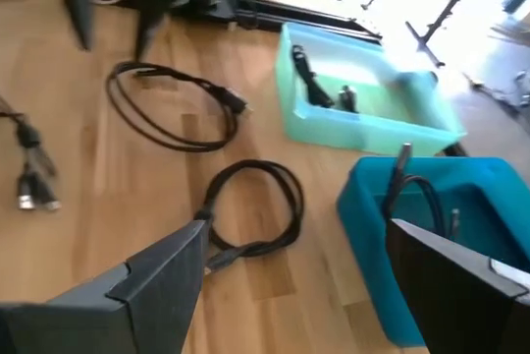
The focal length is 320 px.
Q1. Vertical offset of the blue bin at 511,231 w.r.t. gripper axis, end-effector frame. A rough figure will do. Answer in a sentence.
A1. In the wrist camera image, the vertical offset of the blue bin at 511,231 from the gripper's pointing line is 161 mm down.

Q2. Please estimate how far the blue bin at 511,231 lies ahead of the gripper tips along its pointing axis. A rough figure will do. Answer in a sentence.
A2. Along the gripper's pointing direction, the blue bin at 511,231 lies ahead of the fingertips by 275 mm.

Q3. Which direction and how far sideways to align the fingertips with the blue bin at 511,231? A rough figure will do. Answer in a sentence.
A3. The side-to-side move that centers the gripper on the blue bin at 511,231 is 309 mm right.

